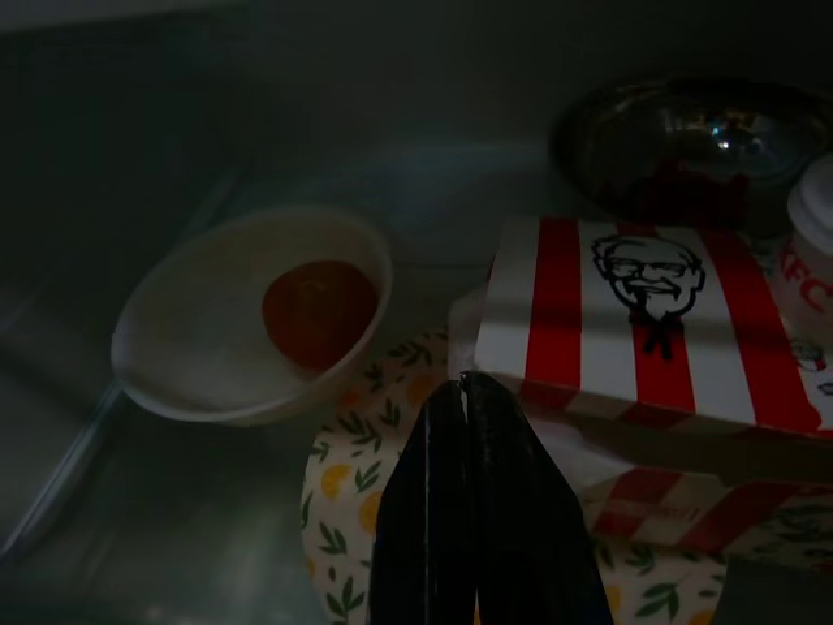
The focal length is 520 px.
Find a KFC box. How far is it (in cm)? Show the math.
Position in the image: (634, 324)
Endpoints: (483, 314), (789, 338)
Apparent size = sqrt((789 - 483)^2 + (338 - 314)^2) = 307 px
True size ≈ 7.9 cm
Distance = focal length * true size / apparent size = 520 * 7.9 / 307 = 13.4 cm
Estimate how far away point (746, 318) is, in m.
0.137
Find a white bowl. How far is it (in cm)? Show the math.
Position in the image: (195, 357)
Endpoints: (117, 377), (391, 264)
Apparent size = sqrt((391 - 117)^2 + (377 - 264)^2) = 296 px
True size ≈ 12.8 cm
Distance = focal length * true size / apparent size = 520 * 12.8 / 296 = 22.5 cm
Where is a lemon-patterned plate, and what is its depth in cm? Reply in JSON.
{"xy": [655, 585], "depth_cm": 15.7}
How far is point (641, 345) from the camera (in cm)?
13.1
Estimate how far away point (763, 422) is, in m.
0.115
